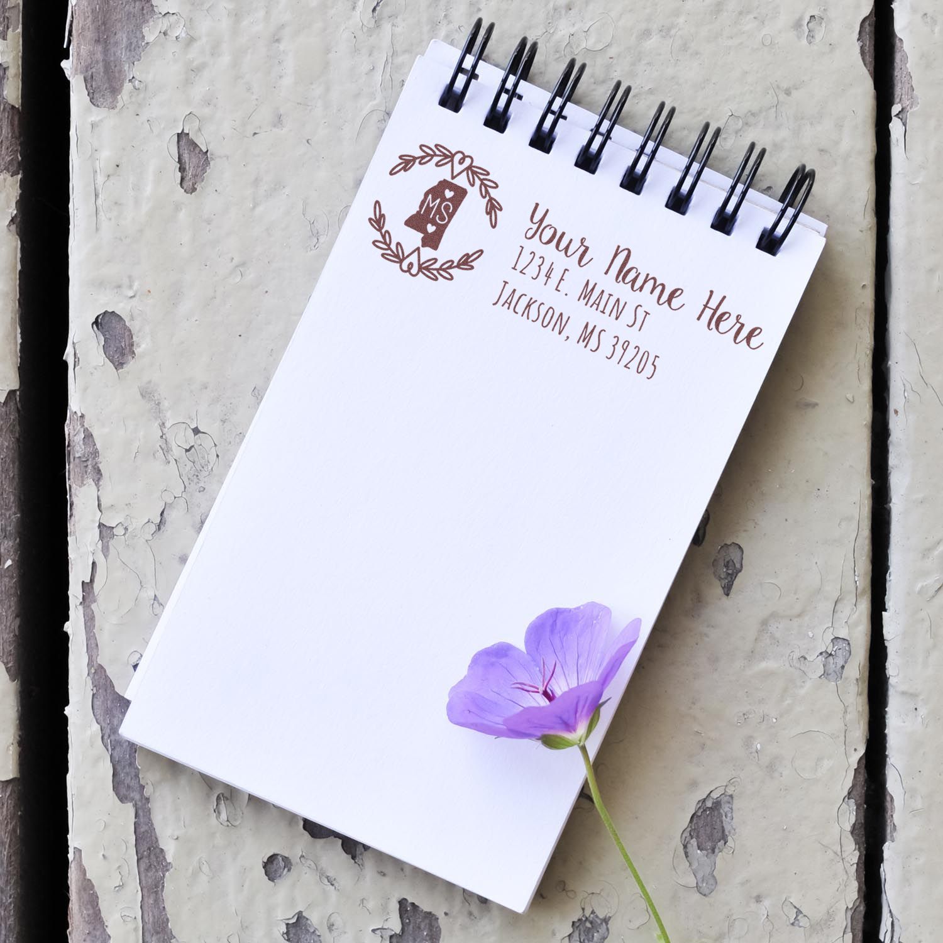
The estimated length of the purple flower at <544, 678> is 1.4 in.
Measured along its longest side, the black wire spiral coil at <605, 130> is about 2.6 in.
